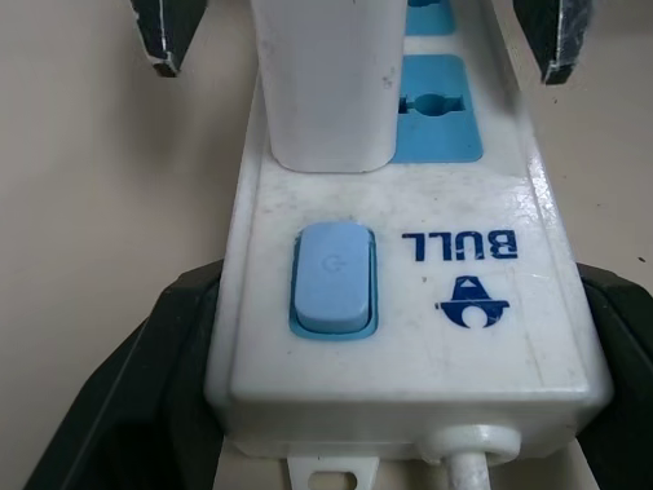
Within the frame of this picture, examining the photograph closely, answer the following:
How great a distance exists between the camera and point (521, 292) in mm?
78

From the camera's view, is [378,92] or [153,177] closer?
[378,92]

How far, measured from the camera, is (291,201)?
0.092 m

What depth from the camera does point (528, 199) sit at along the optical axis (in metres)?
0.087

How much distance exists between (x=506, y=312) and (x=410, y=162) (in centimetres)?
3.3

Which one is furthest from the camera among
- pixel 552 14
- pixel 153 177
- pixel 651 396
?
pixel 153 177

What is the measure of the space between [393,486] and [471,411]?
30 mm

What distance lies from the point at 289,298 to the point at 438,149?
0.041m

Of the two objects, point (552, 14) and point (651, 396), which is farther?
point (552, 14)

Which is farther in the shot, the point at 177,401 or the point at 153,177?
the point at 153,177

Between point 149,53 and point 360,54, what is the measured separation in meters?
0.040

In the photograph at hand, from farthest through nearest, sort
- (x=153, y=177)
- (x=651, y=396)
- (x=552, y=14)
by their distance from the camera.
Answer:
(x=153, y=177), (x=552, y=14), (x=651, y=396)

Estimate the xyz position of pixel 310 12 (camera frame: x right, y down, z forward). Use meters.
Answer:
(-0.002, -0.033, 0.072)

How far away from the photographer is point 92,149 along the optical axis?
5.69 inches

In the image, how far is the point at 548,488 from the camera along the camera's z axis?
9.0cm

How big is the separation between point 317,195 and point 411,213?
0.057 feet

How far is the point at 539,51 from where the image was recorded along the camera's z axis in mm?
93

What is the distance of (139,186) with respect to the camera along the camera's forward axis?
136 millimetres

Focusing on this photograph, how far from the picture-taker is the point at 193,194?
13.4 cm

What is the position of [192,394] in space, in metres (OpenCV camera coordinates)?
(-0.019, 0.021, 0.071)

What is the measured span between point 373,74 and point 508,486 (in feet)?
0.248

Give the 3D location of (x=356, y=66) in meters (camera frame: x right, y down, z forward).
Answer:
(0.005, -0.028, 0.078)

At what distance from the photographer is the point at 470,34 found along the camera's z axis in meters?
0.116
